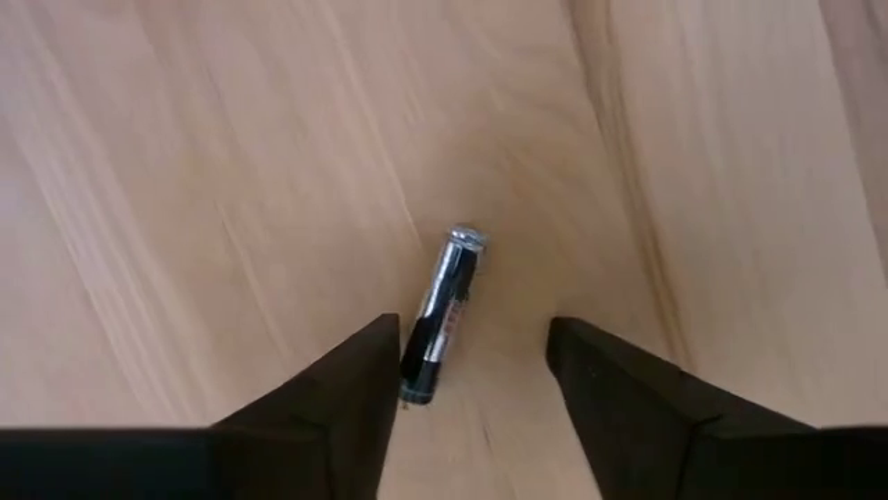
How long is it, the loose battery? (in millimetres) A rough figure will do. Number only.
43

Can you tell how far the wooden table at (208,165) is from the camera? (in millimetres) A rough figure will do. Number only.
106

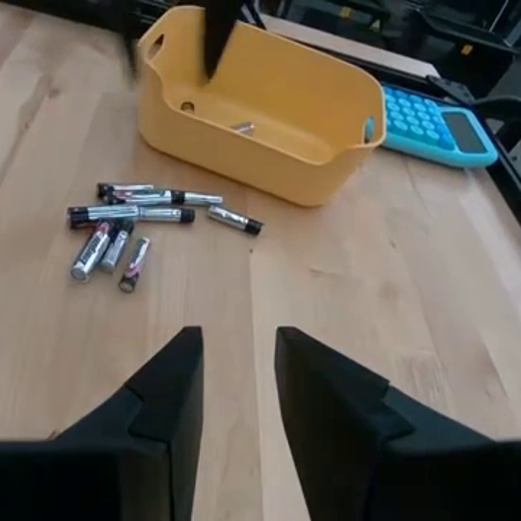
Can you tell how far the yellow plastic tray is from the camera? (in millimetres) A rough figure will do. Number only.
491

